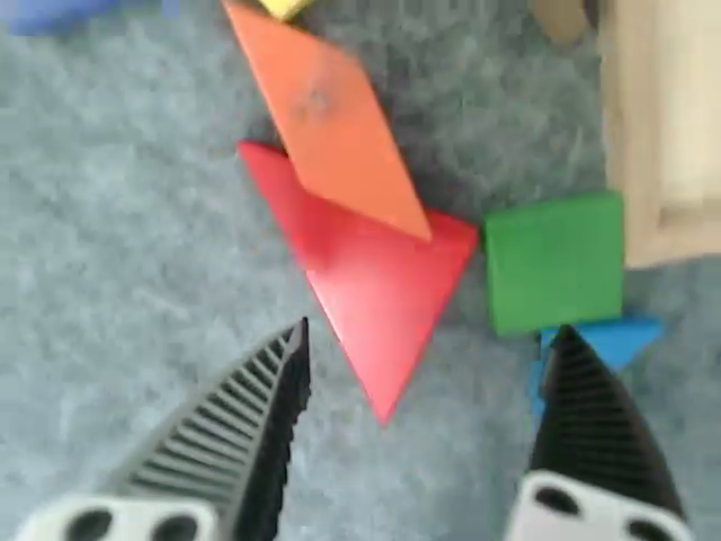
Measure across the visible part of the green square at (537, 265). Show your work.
Real span ≈ 3.7 cm
Edges: (486, 273), (623, 253)
Apparent span = sqrt((623 - 486)^2 + (273 - 253)^2) = 138 px
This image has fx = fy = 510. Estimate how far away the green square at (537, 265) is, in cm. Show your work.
Depth = focal length * real span / apparent span = 510 * 3.7 / 138 = 13.7 cm
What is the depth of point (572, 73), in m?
0.131
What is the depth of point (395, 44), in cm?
12.9
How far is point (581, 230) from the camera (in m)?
0.137
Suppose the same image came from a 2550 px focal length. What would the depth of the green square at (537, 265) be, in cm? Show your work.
Depth = focal length * real span / apparent span = 2550 * 3.7 / 138 = 68.4 cm
